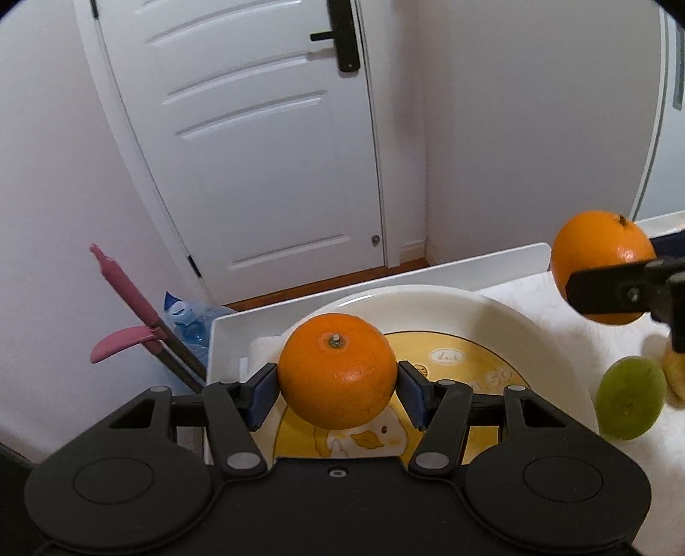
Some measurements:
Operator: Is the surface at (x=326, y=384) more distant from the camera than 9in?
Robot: no
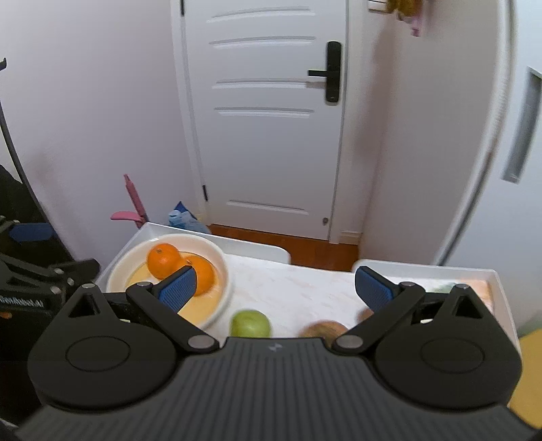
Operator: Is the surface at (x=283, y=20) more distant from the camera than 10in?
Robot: yes
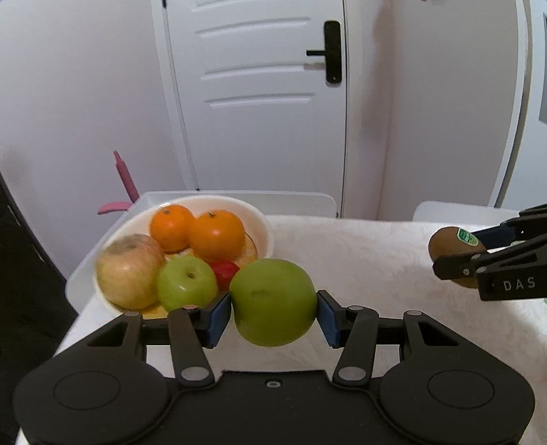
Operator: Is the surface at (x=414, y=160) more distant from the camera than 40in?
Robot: no
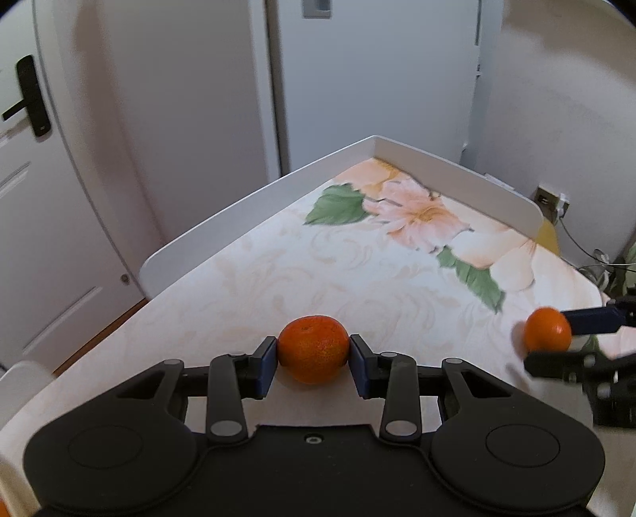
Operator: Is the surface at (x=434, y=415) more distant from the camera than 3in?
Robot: yes
